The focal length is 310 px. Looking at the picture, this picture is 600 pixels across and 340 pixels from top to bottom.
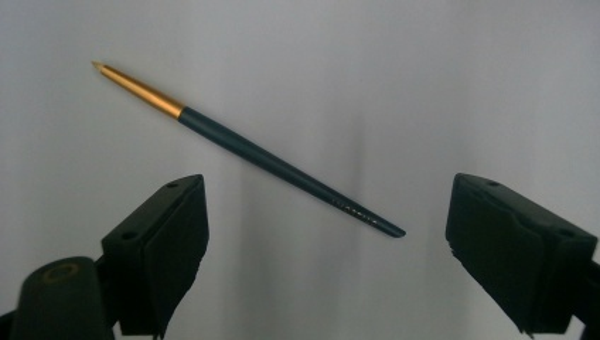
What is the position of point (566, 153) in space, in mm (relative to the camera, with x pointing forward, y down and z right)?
(147, -8, 128)

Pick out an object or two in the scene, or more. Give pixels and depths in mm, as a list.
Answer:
- thin paintbrush (269, 160): 131 mm

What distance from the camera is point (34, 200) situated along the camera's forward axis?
127 millimetres

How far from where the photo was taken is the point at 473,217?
85 mm

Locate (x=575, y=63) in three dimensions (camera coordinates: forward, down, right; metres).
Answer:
(0.143, -0.050, 0.129)

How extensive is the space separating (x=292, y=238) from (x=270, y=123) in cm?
5.2

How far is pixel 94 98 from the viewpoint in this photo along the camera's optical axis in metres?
0.126

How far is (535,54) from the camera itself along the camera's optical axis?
0.464 feet

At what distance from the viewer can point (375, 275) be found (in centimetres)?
14.3

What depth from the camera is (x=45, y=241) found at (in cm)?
12.9

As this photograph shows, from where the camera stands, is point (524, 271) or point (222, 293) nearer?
point (524, 271)

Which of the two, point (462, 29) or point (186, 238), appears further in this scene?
point (462, 29)

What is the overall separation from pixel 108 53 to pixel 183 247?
0.096 metres

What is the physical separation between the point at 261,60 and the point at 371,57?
0.048 m

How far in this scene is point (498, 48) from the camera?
0.458 ft

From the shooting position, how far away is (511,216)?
71 mm

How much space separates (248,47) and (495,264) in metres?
0.117
